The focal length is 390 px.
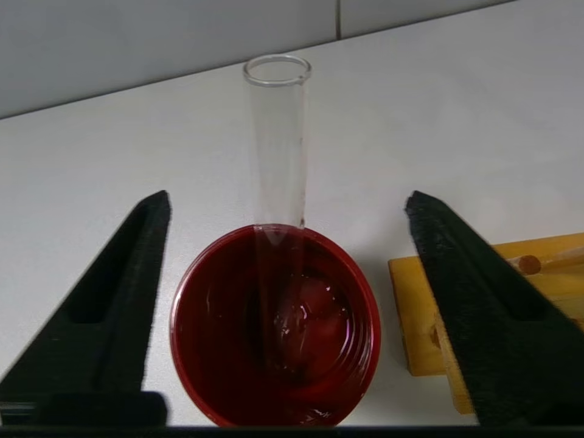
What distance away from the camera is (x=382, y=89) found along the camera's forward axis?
26.6 cm

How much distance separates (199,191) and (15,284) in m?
0.154

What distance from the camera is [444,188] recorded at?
0.806 ft

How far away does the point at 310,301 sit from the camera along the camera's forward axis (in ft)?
0.756

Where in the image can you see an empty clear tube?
[278, 140]

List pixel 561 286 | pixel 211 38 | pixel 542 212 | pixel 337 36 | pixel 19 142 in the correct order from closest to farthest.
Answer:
pixel 561 286 → pixel 542 212 → pixel 211 38 → pixel 337 36 → pixel 19 142

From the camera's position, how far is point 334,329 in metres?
0.224

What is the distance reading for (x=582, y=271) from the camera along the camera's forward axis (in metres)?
0.212

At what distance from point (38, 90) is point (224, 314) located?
0.752 feet

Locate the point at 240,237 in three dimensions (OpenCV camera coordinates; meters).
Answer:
(-0.021, 0.008, 0.161)

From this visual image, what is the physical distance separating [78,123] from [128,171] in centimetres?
6.4

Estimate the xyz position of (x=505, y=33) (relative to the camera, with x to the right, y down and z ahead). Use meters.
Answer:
(0.137, -0.120, 0.264)

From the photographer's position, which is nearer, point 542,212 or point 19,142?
point 542,212

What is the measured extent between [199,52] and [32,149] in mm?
156

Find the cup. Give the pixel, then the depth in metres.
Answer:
(212, 340), 0.182 metres

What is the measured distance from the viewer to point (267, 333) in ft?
0.750

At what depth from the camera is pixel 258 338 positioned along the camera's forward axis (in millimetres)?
232

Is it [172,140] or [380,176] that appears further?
[172,140]

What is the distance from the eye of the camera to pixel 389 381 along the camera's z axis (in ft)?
0.737
